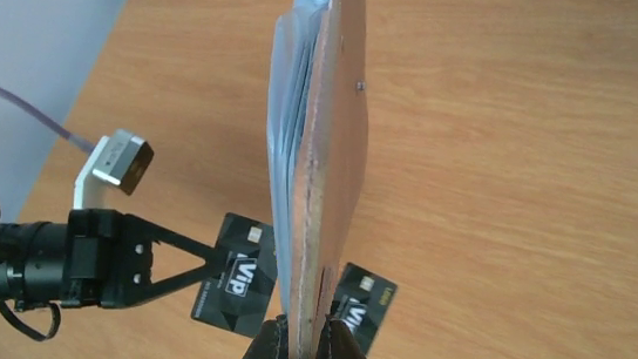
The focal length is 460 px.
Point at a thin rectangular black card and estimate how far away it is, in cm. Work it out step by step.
Position in the image: (231, 302)
Edges: (223, 329), (259, 222)
Span in pixels = sqrt((259 - 223)^2 + (329 - 222)^2) = 113 px
Physical span ≈ 8.3 cm
Distance from the camera = focal length * physical span / span in pixels = 460 * 8.3 / 113 = 33.8 cm
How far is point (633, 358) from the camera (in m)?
0.306
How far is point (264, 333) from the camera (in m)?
0.084
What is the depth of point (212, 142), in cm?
56.4
